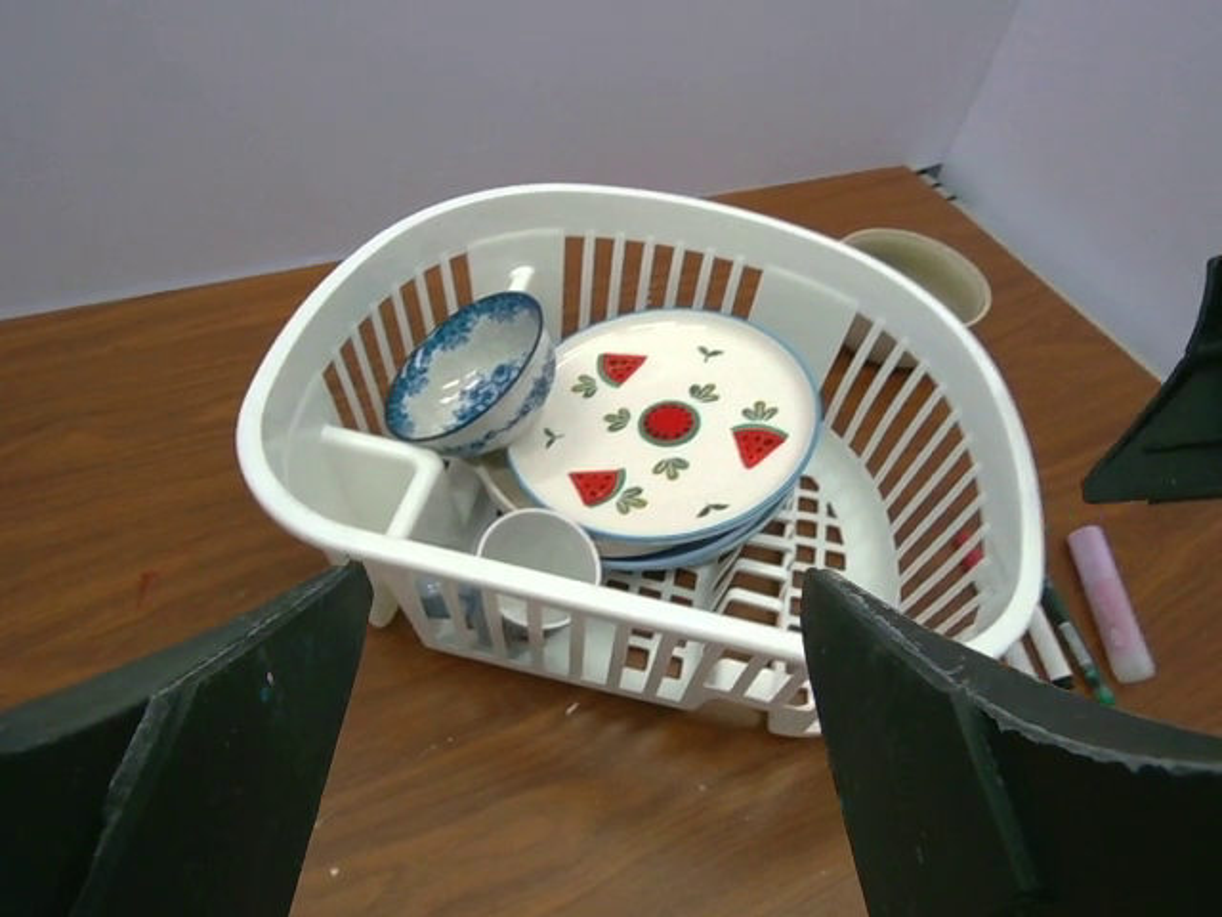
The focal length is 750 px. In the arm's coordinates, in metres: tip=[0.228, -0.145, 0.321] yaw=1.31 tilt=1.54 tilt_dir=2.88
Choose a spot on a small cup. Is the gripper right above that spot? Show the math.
Small cup: pixel (537, 539)
Spot straight below the gripper: (556, 891)
Error right in the picture ≈ -0.019 m
Error up in the picture ≈ 0.158 m
Picture right, in the arm's axes = (cos(yaw), sin(yaw)) = (cos(1.31), sin(1.31)) = (0.258, 0.966)
Picture up, in the arm's axes = (-sin(yaw), cos(yaw)) = (-0.966, 0.258)
Move = error right × picture right + error up × picture up = -0.019 × (0.258, 0.966) + 0.158 × (-0.966, 0.258) = (-0.158, 0.022) m
Target = tip + move = (0.228, -0.145) + (-0.158, 0.022) = (0.070, -0.123) m
Distance to move = √((-0.158)² + 0.022²) = 0.160 m
Lined up (within 0.02 m)? 0.160 ≥ 0.02, so no
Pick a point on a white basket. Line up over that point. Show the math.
White basket: pixel (923, 459)
Spot straight below the gripper: (556, 891)
Error right in the picture ≈ 0.229 m
Error up in the picture ≈ 0.239 m
Picture right, in the arm's axes = (cos(yaw), sin(yaw)) = (cos(1.31), sin(1.31)) = (0.258, 0.966)
Picture up, in the arm's axes = (-sin(yaw), cos(yaw)) = (-0.966, 0.258)
Move = error right × picture right + error up × picture up = 0.229 × (0.258, 0.966) + 0.239 × (-0.966, 0.258) = (-0.172, 0.283) m
Target = tip + move = (0.228, -0.145) + (-0.172, 0.283) = (0.056, 0.138) m
Distance to move = √((-0.172)² + 0.283²) = 0.331 m
Lined up already (within 0.02 m)? 0.331 ≥ 0.02, so no
